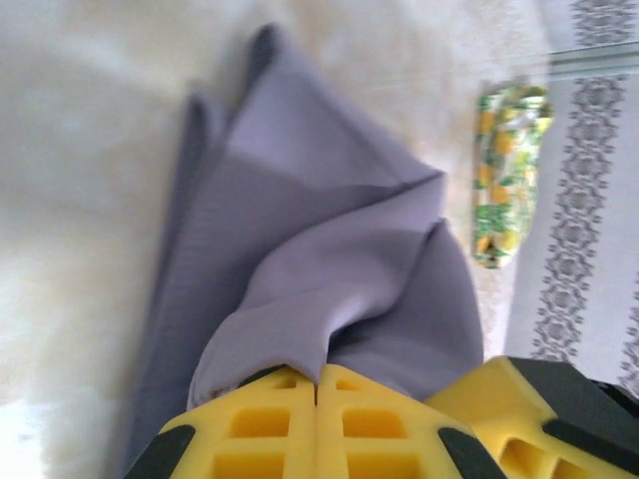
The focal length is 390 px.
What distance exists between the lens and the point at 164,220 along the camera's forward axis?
137mm

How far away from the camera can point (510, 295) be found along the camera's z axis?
0.669m

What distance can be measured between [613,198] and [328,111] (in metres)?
0.689

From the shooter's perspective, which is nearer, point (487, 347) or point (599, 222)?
point (487, 347)

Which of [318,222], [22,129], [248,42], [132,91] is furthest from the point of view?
[318,222]

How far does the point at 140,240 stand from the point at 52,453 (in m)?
0.069

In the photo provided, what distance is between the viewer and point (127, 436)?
5.39 inches

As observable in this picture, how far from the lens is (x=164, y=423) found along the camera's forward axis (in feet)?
0.482

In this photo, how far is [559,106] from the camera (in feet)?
2.292

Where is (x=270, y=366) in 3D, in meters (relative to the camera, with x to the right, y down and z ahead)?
(-0.010, 0.028, 0.088)

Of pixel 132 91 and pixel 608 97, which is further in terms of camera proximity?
pixel 608 97

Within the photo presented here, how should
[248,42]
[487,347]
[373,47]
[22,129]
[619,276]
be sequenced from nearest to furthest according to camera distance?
[22,129]
[248,42]
[373,47]
[487,347]
[619,276]

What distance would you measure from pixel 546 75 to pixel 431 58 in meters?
0.479

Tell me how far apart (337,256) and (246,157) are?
0.063m

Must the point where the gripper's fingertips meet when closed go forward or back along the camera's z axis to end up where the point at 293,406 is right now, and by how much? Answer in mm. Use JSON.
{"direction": "back", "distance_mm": 23}

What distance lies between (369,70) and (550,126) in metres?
0.636

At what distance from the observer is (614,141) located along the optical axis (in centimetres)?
65.3

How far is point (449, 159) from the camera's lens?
1.134 feet

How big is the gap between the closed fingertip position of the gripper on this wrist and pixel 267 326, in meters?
0.024

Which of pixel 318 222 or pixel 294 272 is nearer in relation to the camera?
pixel 294 272

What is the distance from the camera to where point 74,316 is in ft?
0.385

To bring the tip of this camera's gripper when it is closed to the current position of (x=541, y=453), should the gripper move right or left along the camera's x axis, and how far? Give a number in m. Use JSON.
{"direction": "right", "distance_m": 0.063}

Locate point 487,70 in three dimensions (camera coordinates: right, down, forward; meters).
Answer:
(0.177, -0.175, 0.395)

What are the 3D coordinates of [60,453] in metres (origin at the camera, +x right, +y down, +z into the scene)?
(-0.078, 0.065, 0.120)

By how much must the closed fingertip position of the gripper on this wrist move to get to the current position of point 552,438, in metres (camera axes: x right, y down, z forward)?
(0.064, 0.019, 0.011)

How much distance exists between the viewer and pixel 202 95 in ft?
0.462

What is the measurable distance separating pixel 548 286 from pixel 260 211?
0.715 m
